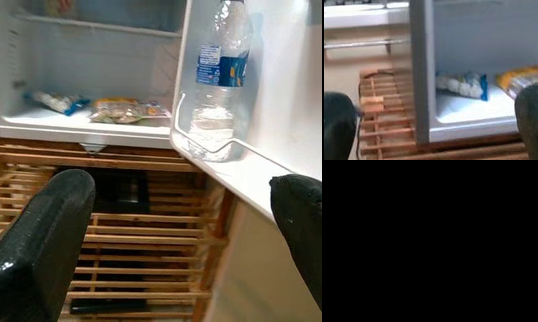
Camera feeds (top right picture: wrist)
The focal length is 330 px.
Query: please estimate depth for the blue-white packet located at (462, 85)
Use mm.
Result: 633 millimeters
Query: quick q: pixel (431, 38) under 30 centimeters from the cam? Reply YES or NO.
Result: NO
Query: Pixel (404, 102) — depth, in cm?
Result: 67.3 centimeters
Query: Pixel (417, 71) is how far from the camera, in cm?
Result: 50.8 centimeters
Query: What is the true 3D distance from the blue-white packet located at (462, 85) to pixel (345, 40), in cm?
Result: 40.7 centimeters
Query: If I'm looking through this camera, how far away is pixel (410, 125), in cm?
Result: 60.2 centimeters
